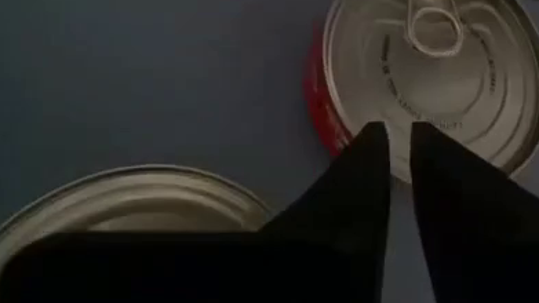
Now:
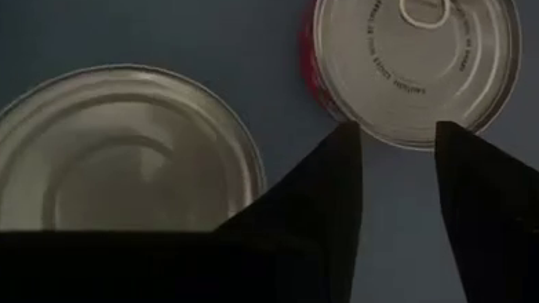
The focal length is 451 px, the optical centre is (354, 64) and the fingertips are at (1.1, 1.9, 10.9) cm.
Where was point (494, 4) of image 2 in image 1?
[505, 17]
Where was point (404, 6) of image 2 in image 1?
[415, 37]
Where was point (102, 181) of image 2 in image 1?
out of view
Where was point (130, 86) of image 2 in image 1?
[121, 194]
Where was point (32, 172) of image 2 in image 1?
out of view
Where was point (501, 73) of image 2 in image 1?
[532, 88]
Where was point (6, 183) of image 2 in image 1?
out of view
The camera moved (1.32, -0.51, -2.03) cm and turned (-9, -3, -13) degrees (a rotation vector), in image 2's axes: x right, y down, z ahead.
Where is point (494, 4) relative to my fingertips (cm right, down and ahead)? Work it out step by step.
Same point in image 1: (505, 17)
Lens distortion: small
Without the rotation = (505, 17) rotated by (9, 3, 13) degrees = (551, -17)
Shift in x = 551 − 494 = 57 px
Pixels from centre = 551 − 354 = 197 px
Depth = (focal length × move right − pixels from centre × move ahead) / shift = (451 × 1.32 − 197 × (-2.03)) / 57 = (595.32 − (-399.91)) / 57 = 995.23 / 57 = 17.5 cm
Right of the camera = (x − centre x) × depth / focal length = (494 − 354) × 17.5 / 451 = 5.4 cm
Down from the camera = (y − centre y) × depth / focal length = (4 − 64) × 17.5 / 451 = -2.3 cm
From the fingertips = (right, down, depth) − fingertips = (5.4, -2.3, 17.5) − (1.1, 1.9, 10.9) = (4.3, -4.2, 6.6) cm
Would closing now pinch that exact spot? no
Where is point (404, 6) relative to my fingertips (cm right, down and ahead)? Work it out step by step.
Same point in image 1: (415, 37)
Lens distortion: small
Without the rotation = (415, 37) rotated by (9, 3, 13) degrees = (453, -18)
Shift in x = 453 − 404 = 49 px
Pixels from centre = 453 − 354 = 99 px
Depth = (focal length × move right − pixels from centre × move ahead) / shift = (451 × 1.32 − 99 × (-2.03)) / 49 = (595.32 − (-200.97)) / 49 = 796.29 / 49 = 16.3 cm
Right of the camera = (x − centre x) × depth / focal length = (404 − 354) × 16.3 / 451 = 1.8 cm
Down from the camera = (y − centre y) × depth / focal length = (6 − 64) × 16.3 / 451 = -2.1 cm
From the fingertips = (right, down, depth) − fingertips = (1.8, -2.1, 16.3) − (1.1, 1.9, 10.9) = (0.7, -4.0, 5.4) cm
Would closing now pinch that exact spot? no
